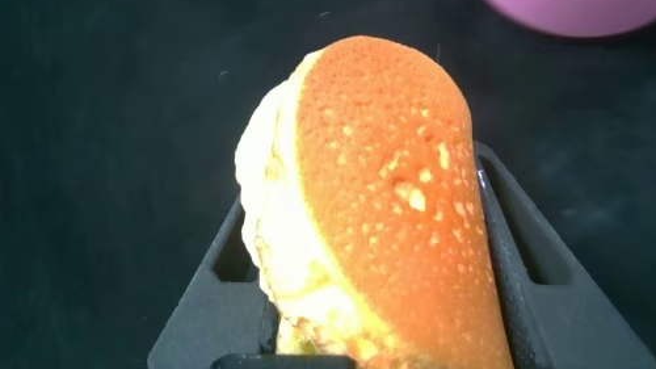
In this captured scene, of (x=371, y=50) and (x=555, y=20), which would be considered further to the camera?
(x=555, y=20)

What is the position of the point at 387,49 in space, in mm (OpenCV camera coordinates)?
(14, -32, 98)

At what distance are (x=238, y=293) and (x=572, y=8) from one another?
0.127 m

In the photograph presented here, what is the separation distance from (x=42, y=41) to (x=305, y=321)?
16.2cm

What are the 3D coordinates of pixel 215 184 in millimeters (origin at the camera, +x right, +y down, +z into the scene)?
(-38, 0, 147)

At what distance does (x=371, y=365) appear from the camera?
0.222 ft

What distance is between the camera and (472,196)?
3.70 inches

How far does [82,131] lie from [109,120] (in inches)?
0.43

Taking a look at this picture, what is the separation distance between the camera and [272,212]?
74 millimetres

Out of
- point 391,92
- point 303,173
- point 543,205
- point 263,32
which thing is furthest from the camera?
point 263,32

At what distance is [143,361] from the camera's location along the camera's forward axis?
13.8cm

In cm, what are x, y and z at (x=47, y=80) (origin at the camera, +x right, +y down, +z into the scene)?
(-10.6, -3.9, 16.2)

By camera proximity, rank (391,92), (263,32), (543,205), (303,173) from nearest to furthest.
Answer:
(303,173) → (391,92) → (543,205) → (263,32)

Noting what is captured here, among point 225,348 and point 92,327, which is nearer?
point 225,348

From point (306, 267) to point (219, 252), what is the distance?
0.028m

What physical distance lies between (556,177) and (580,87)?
0.105 feet

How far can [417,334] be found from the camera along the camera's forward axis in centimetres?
6.8

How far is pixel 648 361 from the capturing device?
2.74 inches

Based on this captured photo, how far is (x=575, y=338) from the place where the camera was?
0.238 ft

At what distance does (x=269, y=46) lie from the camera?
0.503 ft

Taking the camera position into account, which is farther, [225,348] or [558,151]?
[558,151]

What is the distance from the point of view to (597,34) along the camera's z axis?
13.6cm

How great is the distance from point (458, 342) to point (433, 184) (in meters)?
0.030
